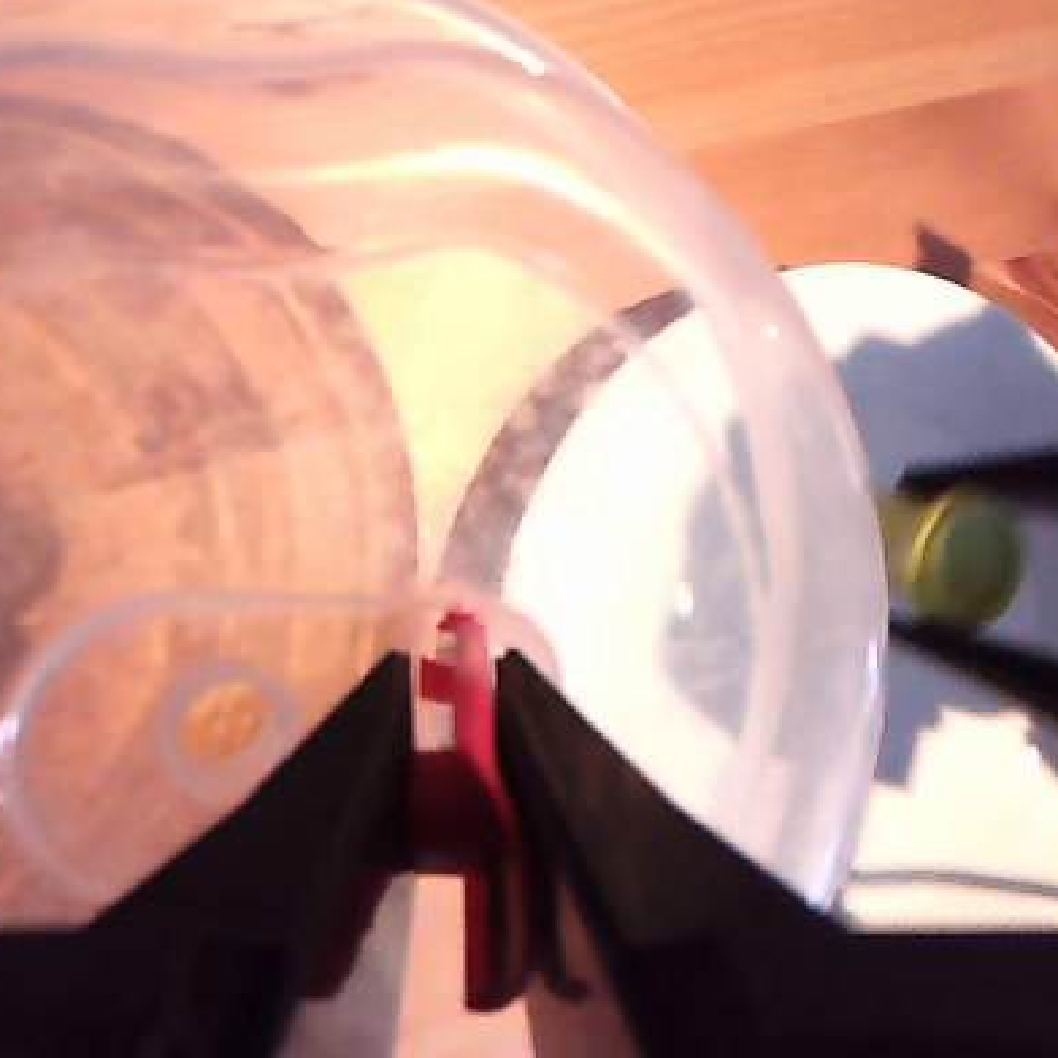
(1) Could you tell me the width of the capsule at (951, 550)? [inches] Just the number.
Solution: 1.2
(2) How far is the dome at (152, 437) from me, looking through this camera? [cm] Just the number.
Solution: 26.4
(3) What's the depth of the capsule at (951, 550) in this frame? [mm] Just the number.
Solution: 256
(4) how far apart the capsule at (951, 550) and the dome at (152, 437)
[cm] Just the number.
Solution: 17.0
